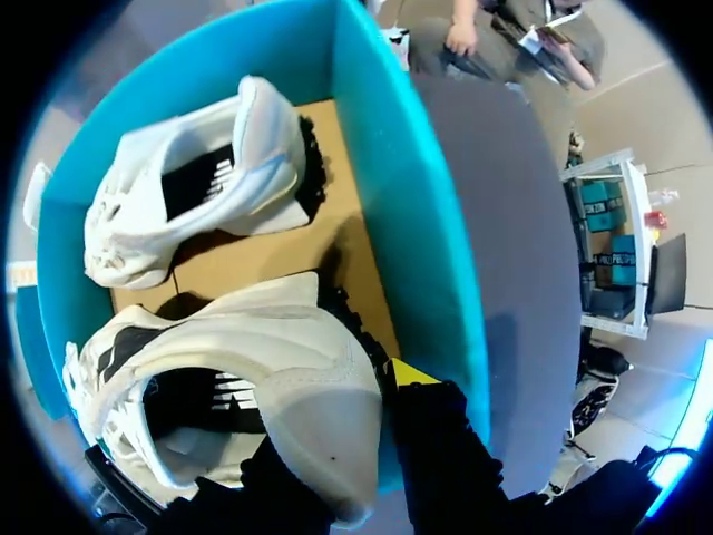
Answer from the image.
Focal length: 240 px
Measured from the camera, the box wall at (390, 167) is 4.4 in away.
In this photo, of the surface at (544, 242) and the surface at (348, 99), the one closer to the camera is the surface at (348, 99).
The z-distance from the camera to the surface at (357, 157) is 6.8 in.
Of the surface at (398, 196) and the surface at (480, 106), the one with the larger depth is the surface at (480, 106).
Straight-line distance, the surface at (357, 157) to the box wall at (390, 167): 3.0 in.
